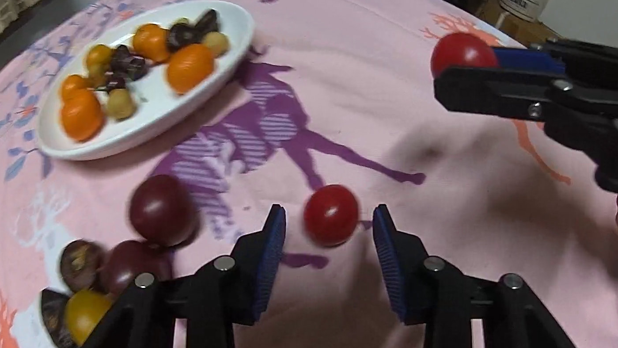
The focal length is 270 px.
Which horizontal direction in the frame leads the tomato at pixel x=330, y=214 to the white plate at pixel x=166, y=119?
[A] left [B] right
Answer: A
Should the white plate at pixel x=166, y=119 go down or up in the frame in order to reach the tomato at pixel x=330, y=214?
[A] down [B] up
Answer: A
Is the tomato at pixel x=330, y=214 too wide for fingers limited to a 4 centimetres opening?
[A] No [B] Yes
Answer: A
